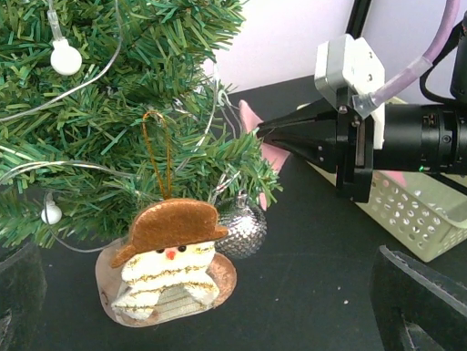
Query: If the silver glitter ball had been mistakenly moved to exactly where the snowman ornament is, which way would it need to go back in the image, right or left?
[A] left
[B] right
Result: B
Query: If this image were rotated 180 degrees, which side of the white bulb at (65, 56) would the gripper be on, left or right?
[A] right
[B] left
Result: B
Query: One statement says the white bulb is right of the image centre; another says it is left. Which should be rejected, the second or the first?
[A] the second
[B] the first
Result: B
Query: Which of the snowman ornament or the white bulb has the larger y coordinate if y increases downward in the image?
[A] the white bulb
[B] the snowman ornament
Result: B
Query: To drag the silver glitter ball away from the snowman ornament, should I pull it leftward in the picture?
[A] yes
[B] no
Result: B
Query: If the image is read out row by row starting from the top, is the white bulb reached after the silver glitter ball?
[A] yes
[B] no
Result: B
